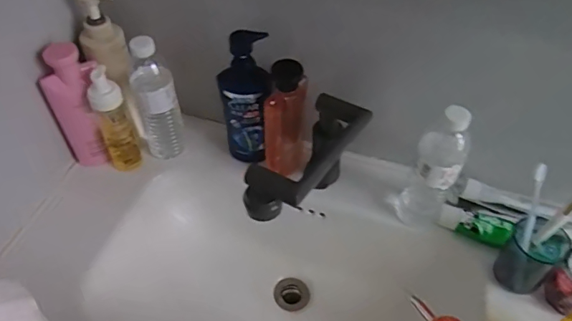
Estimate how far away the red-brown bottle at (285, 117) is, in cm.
72.6
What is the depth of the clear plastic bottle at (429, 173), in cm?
65.6
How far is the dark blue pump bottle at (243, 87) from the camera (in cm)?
71.4
